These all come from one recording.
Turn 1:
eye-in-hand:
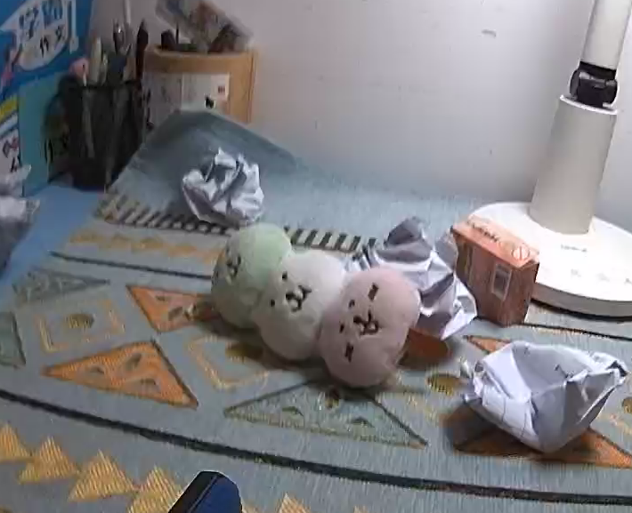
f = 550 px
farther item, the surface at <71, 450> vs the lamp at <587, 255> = The lamp at <587, 255>.
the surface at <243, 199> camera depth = 383 mm.
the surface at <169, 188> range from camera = 414 mm.
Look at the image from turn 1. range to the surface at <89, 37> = 472 mm.
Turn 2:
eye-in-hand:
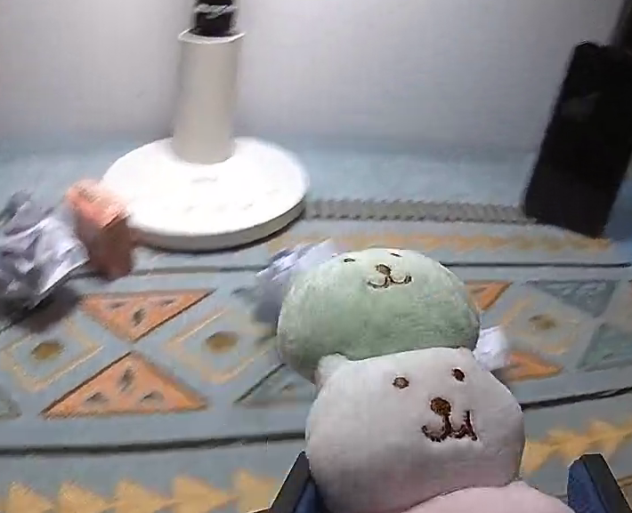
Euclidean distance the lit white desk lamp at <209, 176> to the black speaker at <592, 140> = 297 mm.
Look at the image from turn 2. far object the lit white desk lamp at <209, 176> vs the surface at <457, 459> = The lit white desk lamp at <209, 176>.
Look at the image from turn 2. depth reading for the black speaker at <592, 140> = 390 mm.
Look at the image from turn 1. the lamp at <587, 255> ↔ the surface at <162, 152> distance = 320 mm.
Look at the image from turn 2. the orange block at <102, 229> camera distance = 298 mm.
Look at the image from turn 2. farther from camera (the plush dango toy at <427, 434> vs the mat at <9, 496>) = The mat.
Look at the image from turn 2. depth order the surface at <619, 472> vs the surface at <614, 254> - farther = The surface at <614, 254>.
